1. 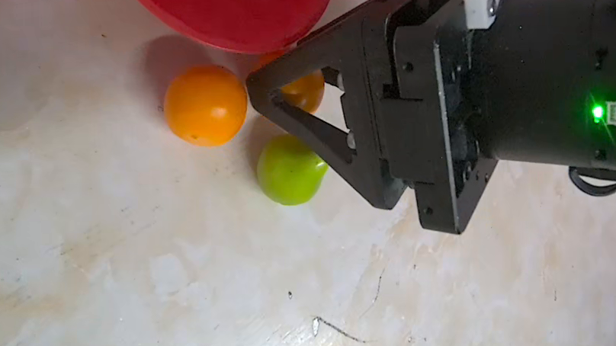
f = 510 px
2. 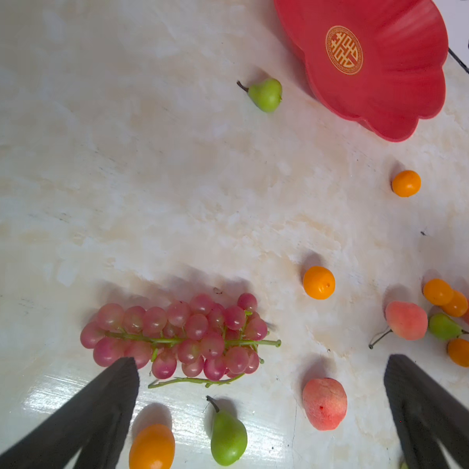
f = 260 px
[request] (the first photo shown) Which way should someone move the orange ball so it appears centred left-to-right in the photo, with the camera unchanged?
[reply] Right.
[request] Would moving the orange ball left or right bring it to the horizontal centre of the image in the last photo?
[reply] Left.
